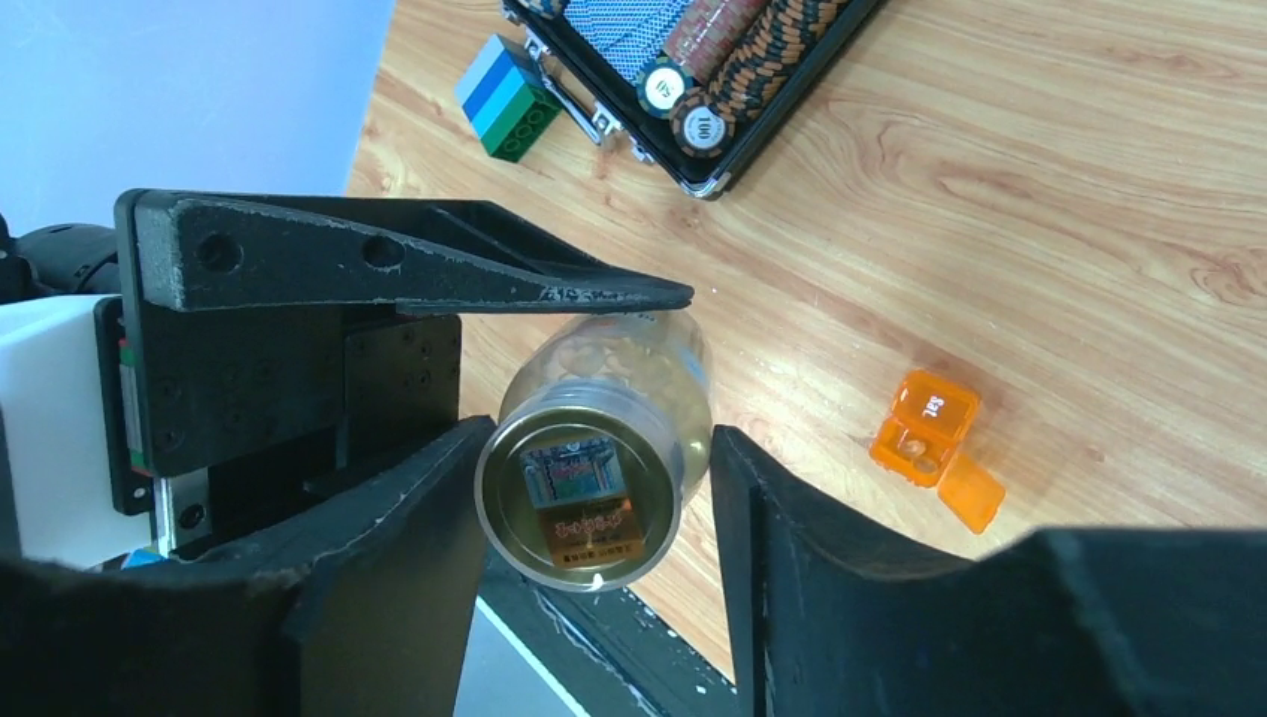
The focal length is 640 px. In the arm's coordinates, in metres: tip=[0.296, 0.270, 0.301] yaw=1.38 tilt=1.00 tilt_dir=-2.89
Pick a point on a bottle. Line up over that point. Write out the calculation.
Bottle: pixel (592, 466)
Spot straight below the gripper: (885, 378)
Offset right in the image ~ 0.018 m (as if seen from straight overhead; perspective puts the point's pixel left of the landing spot)
Offset up in the image ~ -0.002 m
Image right, in the arm's axes = (cos(yaw), sin(yaw)) = (cos(1.38), sin(1.38)) = (0.190, 0.982)
Image up, in the arm's axes = (-sin(yaw), cos(yaw)) = (-0.982, 0.190)
Move = offset right * image right + offset up * image up = 0.018 * (0.190, 0.982) + (-0.002) * (-0.982, 0.190) = (0.005, 0.017) m
New position = tip + move = (0.296, 0.270) + (0.005, 0.017) = (0.301, 0.287) m
Distance to move = sqrt(0.005**2 + 0.017**2) = 0.018 m
Lined up already (within 0.02 m)? 0.018 < 0.02, so yes
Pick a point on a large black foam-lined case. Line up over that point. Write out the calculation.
Large black foam-lined case: pixel (617, 115)
Spot straight below the gripper: (885, 378)
Offset right in the image ~ -0.166 m
Offset up in the image ~ 0.180 m
Image right, in the arm's axes = (cos(yaw), sin(yaw)) = (cos(1.38), sin(1.38)) = (0.190, 0.982)
Image up, in the arm's axes = (-sin(yaw), cos(yaw)) = (-0.982, 0.190)
Move = offset right * image right + offset up * image up = -0.166 * (0.190, 0.982) + 0.180 * (-0.982, 0.190) = (-0.208, -0.129) m
New position = tip + move = (0.296, 0.270) + (-0.208, -0.129) = (0.088, 0.141) m
Distance to move = sqrt((-0.208)**2 + (-0.129)**2) = 0.245 m
Lined up already (within 0.02 m)? 0.245 >= 0.02, so no
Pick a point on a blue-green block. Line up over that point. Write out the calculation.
Blue-green block: pixel (508, 103)
Spot straight below the gripper: (885, 378)
Offset right in the image ~ -0.277 m
Offset up in the image ~ 0.214 m
Image right, in the arm's axes = (cos(yaw), sin(yaw)) = (cos(1.38), sin(1.38)) = (0.190, 0.982)
Image up, in the arm's axes = (-sin(yaw), cos(yaw)) = (-0.982, 0.190)
Move = offset right * image right + offset up * image up = -0.277 * (0.190, 0.982) + 0.214 * (-0.982, 0.190) = (-0.263, -0.231) m
New position = tip + move = (0.296, 0.270) + (-0.263, -0.231) = (0.033, 0.039) m
Distance to move = sqrt((-0.263)**2 + (-0.231)**2) = 0.350 m
Lined up already (within 0.02 m)? 0.350 >= 0.02, so no
